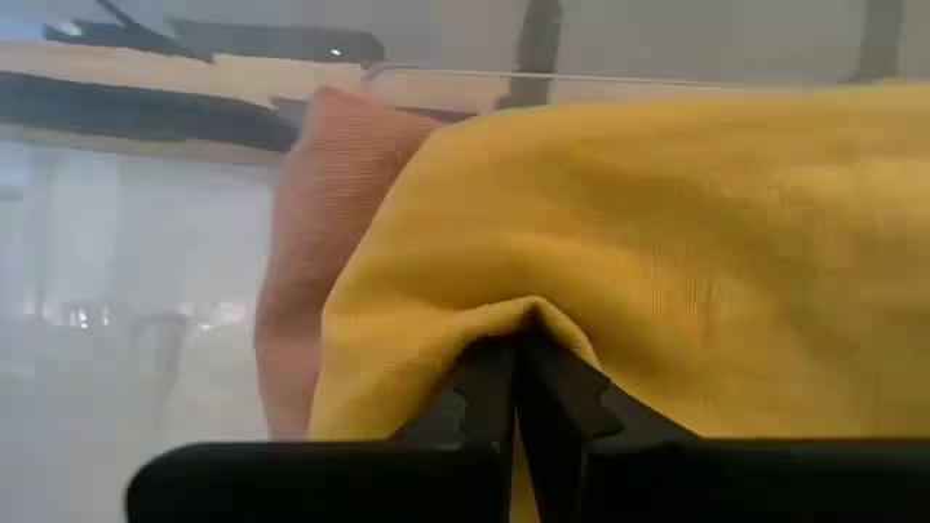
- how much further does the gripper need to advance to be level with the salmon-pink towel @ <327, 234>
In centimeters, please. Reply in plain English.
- The salmon-pink towel @ <327, 234> lies ahead of the gripper tips, along the gripper axis, by 4 centimeters.
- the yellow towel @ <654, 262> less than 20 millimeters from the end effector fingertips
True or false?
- False.
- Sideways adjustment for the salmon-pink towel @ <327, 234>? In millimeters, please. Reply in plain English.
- The side-to-side move that centers the gripper on the salmon-pink towel @ <327, 234> is 53 millimeters left.
